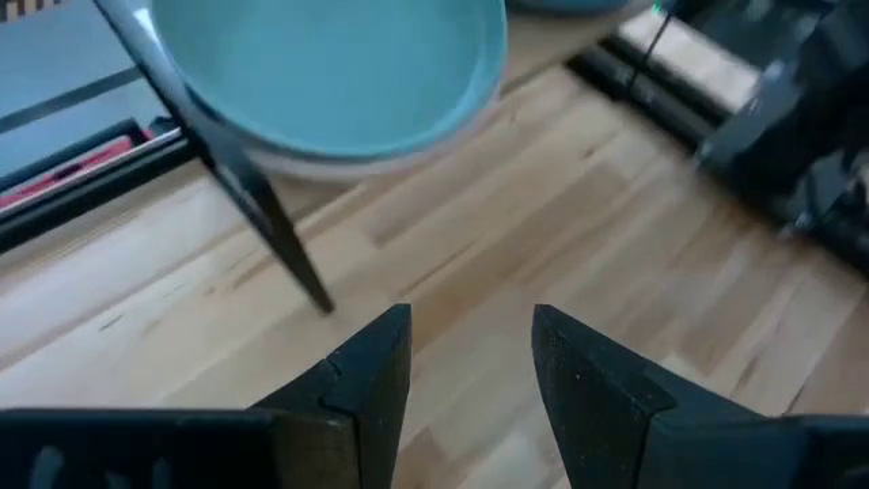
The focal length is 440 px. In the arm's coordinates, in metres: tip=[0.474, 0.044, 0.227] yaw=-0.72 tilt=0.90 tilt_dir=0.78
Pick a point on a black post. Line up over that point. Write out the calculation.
Black post: pixel (258, 204)
Spot straight below the gripper: (423, 449)
Gap right in the image: about -0.086 m
Gap up in the image: about 0.080 m
Image right, in the arm's axes = (cos(yaw), sin(yaw)) = (cos(-0.72), sin(-0.72)) = (0.752, -0.659)
Image up, in the arm's axes = (-sin(yaw), cos(yaw)) = (0.659, 0.752)
Move = gap right * image right + gap up * image up = -0.086 * (0.752, -0.659) + 0.080 * (0.659, 0.752) = (-0.012, 0.117) m
New position = tip + move = (0.474, 0.044) + (-0.012, 0.117) = (0.462, 0.161) m
Length of the move = sqrt((-0.012)^2 + 0.117^2) = 0.118 m
Already lined up (within 0.02 m)? 0.118 >= 0.02, so no
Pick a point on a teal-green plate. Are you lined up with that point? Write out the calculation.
Teal-green plate: pixel (326, 68)
Spot straight below the gripper: (423, 449)
Gap right in the image: about -0.069 m
Gap up in the image: about 0.180 m
Image right, in the arm's axes = (cos(yaw), sin(yaw)) = (cos(-0.72), sin(-0.72)) = (0.752, -0.659)
Image up, in the arm's axes = (-sin(yaw), cos(yaw)) = (0.659, 0.752)
Move = gap right * image right + gap up * image up = -0.069 * (0.752, -0.659) + 0.180 * (0.659, 0.752) = (0.067, 0.181) m
New position = tip + move = (0.474, 0.044) + (0.067, 0.181) = (0.541, 0.225) m
Length of the move = sqrt(0.067^2 + 0.181^2) = 0.193 m
Lined up (within 0.02 m)? 0.193 >= 0.02, so no
